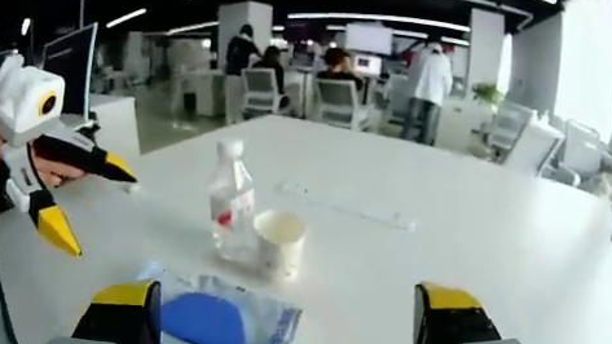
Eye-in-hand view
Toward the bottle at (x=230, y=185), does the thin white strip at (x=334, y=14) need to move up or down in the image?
down
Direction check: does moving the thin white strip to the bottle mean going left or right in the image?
left
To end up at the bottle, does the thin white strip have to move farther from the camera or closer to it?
closer
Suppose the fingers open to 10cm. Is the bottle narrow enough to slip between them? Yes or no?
yes
